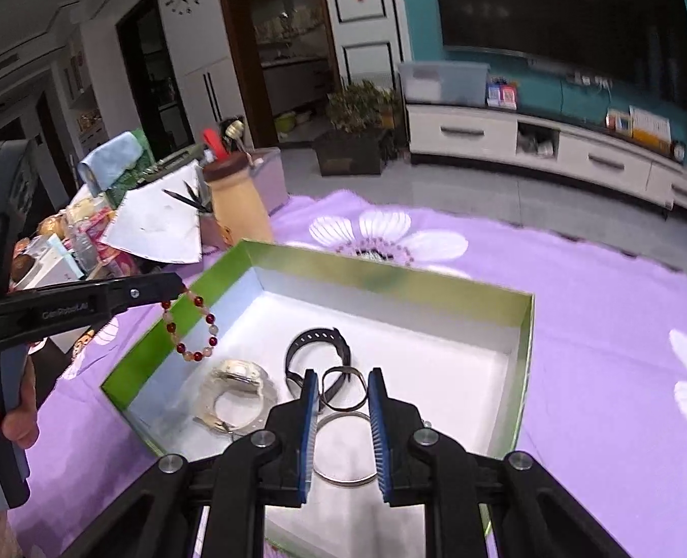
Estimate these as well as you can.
**What's the z-distance of the surface at column 407, row 313 from the camera?**
about 10.4 inches

**What distance is the surface at column 460, row 52 from the camera at?**
about 55.0 inches

**How far off is the surface at column 201, row 79 from the surface at column 412, row 428?**
about 122.3 inches

**Does the surface at column 201, row 79 sit beyond the 51 inches mark from the camera? Answer yes or no.**
yes

**What's the z-distance of the surface at column 283, row 205 from the camera?**
about 20.6 inches

